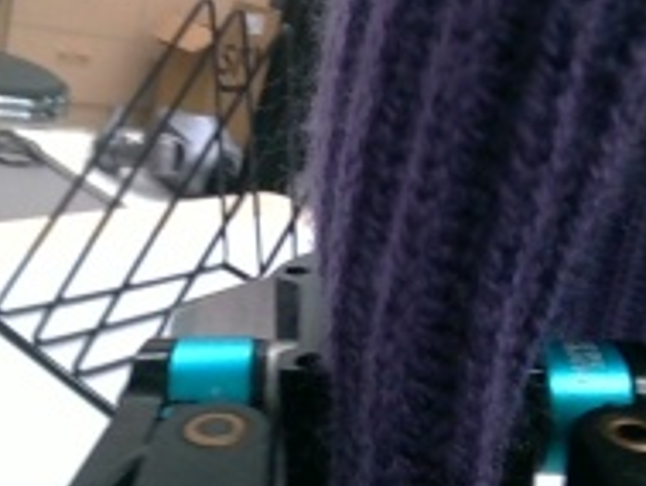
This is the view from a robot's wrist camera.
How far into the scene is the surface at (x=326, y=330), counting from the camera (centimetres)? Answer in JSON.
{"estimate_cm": 8.3}
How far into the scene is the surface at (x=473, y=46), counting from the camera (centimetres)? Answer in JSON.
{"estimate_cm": 6.8}
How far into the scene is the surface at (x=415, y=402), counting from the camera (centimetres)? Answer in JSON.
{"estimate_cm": 7.6}
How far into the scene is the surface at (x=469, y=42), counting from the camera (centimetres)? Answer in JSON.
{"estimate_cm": 6.8}
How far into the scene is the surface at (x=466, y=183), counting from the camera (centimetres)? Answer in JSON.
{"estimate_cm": 7.0}
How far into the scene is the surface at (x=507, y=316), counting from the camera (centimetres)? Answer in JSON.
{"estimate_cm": 7.3}
